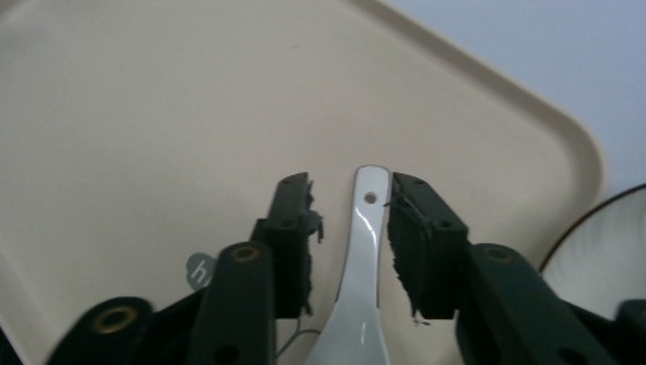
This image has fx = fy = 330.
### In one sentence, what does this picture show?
It shows a dark gripper with its fingers on either side of a white utensil's handle above a cream tray.

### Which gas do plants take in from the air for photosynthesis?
Carbon dioxide

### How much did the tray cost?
The photo can't tell us that.

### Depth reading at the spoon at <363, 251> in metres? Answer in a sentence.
The camera sees the spoon at <363, 251> at a depth of 0.161 m.

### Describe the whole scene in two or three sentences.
A dark two-fingered gripper reaches over a cream tray with rounded corners, with a glossy white spoon-like utensil between its fingers. A round grey sticker with a letter on it is on the tray. Part of a white round dish with a dark rim shows at the right, and the surface beyond the tray is pale bluish.

